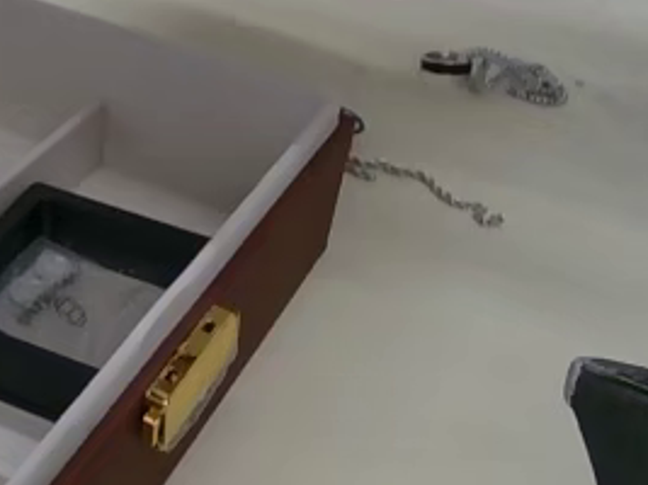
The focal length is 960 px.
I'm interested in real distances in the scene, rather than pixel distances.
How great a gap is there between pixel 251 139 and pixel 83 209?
5.7 centimetres

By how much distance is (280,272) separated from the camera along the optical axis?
0.915 ft

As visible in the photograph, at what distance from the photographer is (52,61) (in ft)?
1.031

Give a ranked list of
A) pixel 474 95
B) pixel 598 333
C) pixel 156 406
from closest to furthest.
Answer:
pixel 156 406, pixel 598 333, pixel 474 95

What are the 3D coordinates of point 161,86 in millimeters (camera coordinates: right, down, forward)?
(-51, -50, 303)

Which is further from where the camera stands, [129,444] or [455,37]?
[455,37]

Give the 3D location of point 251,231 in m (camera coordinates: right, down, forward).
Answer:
(-0.019, -0.003, 0.247)

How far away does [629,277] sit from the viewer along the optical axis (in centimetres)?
34.2

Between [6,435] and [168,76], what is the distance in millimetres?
125

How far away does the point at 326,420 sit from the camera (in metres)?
0.273

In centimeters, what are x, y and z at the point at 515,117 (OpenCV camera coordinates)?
(7.7, -5.0, 41.2)

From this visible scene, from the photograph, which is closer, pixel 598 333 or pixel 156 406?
pixel 156 406

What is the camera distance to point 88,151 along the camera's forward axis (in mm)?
317

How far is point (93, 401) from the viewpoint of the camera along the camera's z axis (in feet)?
0.603

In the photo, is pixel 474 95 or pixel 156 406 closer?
pixel 156 406

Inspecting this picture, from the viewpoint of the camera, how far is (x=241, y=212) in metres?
0.240

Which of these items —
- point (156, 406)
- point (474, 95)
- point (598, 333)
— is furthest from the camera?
point (474, 95)

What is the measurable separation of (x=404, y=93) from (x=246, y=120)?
0.437ft

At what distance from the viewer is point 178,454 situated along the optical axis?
24.7 cm

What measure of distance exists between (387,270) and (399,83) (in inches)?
4.83

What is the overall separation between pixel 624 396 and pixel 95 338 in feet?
0.623

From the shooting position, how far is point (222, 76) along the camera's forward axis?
11.56 inches

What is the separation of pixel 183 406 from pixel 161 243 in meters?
0.080
